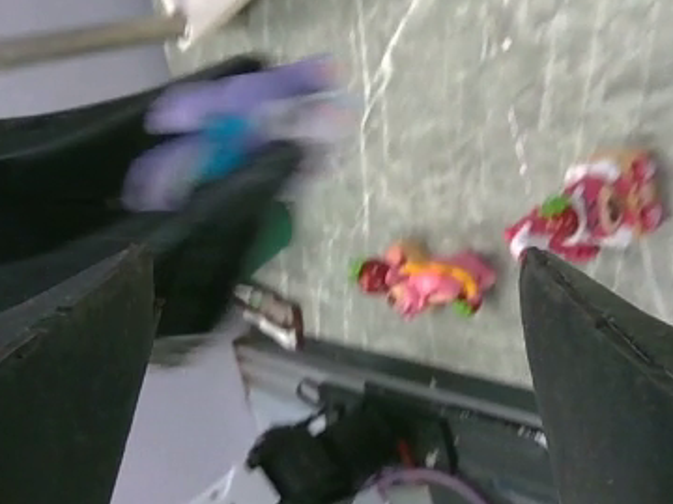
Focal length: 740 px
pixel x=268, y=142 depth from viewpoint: 0.234 metres.
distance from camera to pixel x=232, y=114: 0.233 metres.
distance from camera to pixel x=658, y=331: 0.099 metres.
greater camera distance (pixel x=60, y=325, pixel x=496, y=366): Pixel x=496, y=366.
